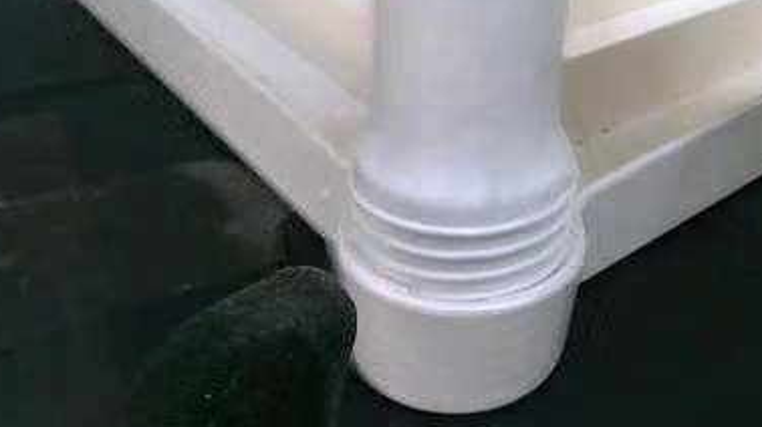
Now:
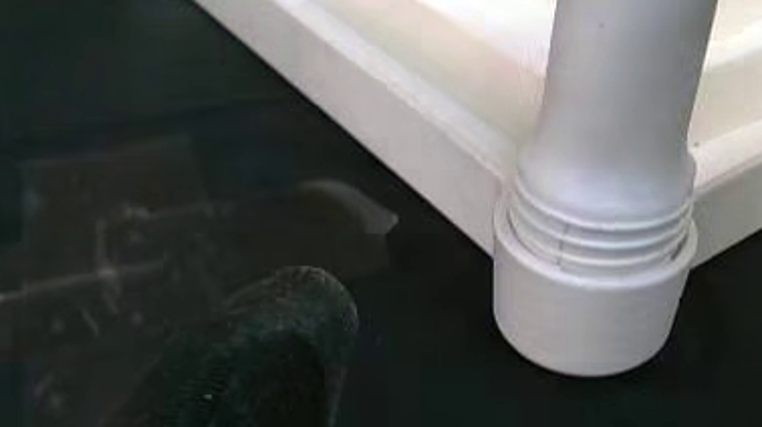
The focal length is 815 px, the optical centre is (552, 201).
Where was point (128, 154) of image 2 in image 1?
out of view
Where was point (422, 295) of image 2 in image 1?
hidden
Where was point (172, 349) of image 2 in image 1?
on the gripper
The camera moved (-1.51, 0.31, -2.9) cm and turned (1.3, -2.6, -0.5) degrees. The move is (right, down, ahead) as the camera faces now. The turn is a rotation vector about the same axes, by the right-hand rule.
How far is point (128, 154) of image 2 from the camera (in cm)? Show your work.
In image 1: out of view, so can't triangulate
Depth ≈ 26.8 cm
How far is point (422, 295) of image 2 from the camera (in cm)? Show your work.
In image 1: hidden, so can't triangulate
Depth ≈ 22.6 cm
